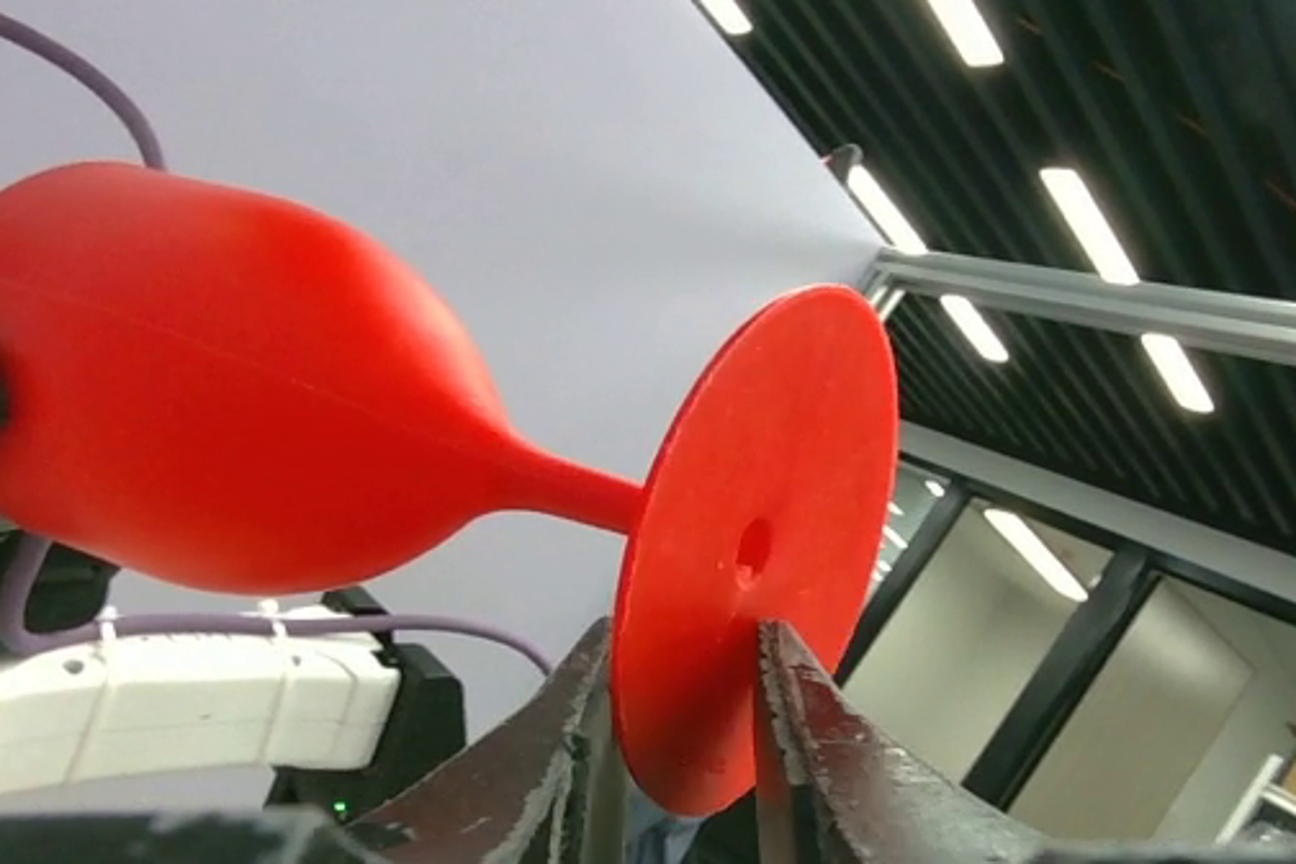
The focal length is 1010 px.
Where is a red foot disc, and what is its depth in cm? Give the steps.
Position in the image: (767, 489)
Endpoints: (672, 811), (832, 290)
Apparent span = √((832 − 672)² + (811 − 290)²) = 545 px
True span ≈ 7.1 cm
Distance from the camera = focal length × true span ÷ apparent span = 1010 × 7.1 ÷ 545 = 13.2 cm
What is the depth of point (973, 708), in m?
4.67
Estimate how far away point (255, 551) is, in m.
0.18
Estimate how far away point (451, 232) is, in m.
0.77
